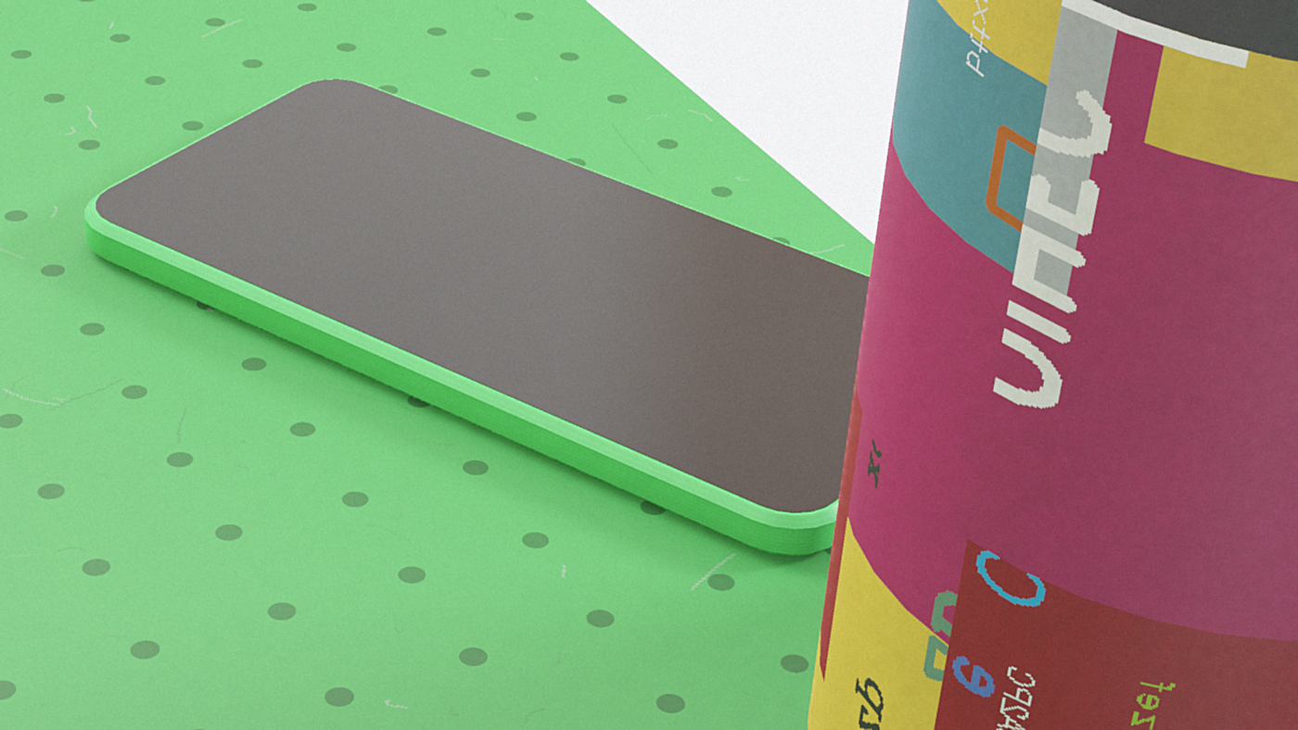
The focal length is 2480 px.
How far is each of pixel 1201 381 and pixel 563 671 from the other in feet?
0.528

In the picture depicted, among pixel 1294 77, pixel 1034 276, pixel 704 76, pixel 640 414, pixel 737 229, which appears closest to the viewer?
pixel 1294 77

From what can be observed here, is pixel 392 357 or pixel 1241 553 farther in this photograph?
pixel 392 357

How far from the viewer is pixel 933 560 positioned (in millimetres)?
250

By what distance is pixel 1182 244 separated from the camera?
21.5cm

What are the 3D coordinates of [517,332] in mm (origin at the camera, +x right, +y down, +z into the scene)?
(-22, -6, 424)

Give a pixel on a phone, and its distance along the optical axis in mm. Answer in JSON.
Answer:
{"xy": [518, 299], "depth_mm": 433}

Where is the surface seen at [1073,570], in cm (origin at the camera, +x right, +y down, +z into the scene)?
(4.1, 2.0, 23.7)

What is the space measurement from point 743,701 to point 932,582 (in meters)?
0.113

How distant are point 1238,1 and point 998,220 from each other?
0.034 metres

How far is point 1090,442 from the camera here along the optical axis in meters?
0.229

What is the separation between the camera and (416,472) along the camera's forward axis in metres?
0.402

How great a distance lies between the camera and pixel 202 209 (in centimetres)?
45.1

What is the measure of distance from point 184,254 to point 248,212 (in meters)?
0.018

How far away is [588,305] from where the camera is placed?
43.3cm

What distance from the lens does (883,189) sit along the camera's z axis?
25.6 centimetres

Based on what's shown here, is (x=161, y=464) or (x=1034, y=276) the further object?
(x=161, y=464)

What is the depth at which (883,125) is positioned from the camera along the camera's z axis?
1.696 ft
